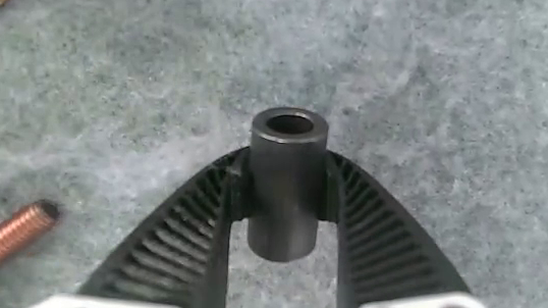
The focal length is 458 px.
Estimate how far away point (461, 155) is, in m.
0.154
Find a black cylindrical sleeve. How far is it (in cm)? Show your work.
Pixel: (288, 196)
Opposite edges: (285, 262), (289, 108)
Size in pixels = √((289 − 285)² + (262 − 108)²) = 154 px
Physical size ≈ 4.0 cm
Distance = focal length × physical size ÷ size in pixels = 458 × 4.0 ÷ 154 = 11.9 cm
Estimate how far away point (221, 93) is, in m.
0.148
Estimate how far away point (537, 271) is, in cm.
15.6
